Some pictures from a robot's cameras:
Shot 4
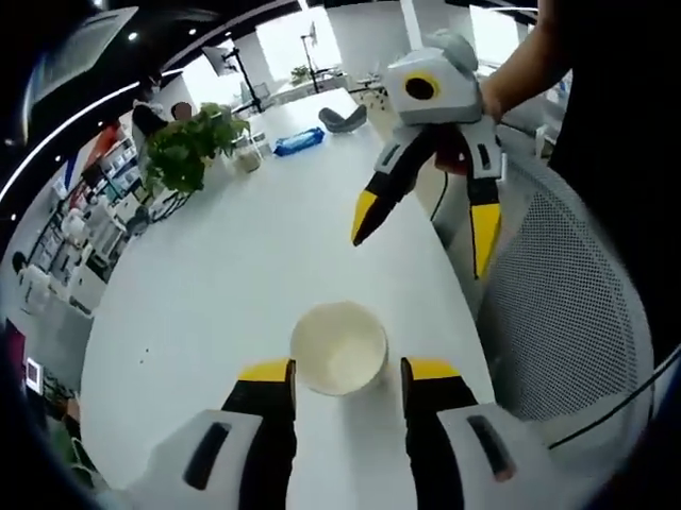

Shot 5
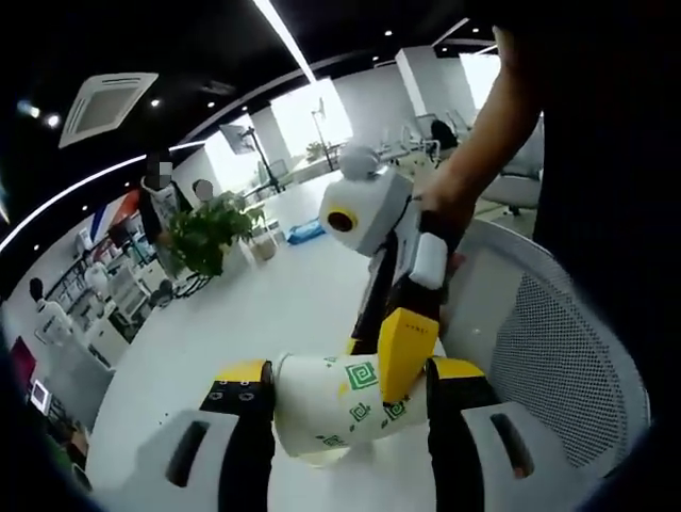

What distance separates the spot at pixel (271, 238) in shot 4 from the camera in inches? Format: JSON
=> {"result_in": 16.8}
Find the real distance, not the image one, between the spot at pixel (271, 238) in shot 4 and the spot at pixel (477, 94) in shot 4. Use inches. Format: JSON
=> {"result_in": 16.0}
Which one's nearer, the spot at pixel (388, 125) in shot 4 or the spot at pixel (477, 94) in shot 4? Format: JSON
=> {"result": "spot at pixel (477, 94) in shot 4"}
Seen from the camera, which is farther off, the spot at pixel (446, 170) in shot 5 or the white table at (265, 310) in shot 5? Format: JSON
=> {"result": "white table at (265, 310) in shot 5"}
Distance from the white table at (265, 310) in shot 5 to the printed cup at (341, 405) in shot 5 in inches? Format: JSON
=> {"result_in": 19.3}
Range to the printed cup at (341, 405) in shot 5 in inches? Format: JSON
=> {"result_in": 3.6}
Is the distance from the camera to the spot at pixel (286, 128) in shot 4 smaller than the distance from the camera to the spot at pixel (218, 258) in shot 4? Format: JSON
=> {"result": false}
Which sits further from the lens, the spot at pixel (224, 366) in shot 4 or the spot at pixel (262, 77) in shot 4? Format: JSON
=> {"result": "spot at pixel (262, 77) in shot 4"}
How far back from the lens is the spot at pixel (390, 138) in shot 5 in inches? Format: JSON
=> {"result_in": 171.2}
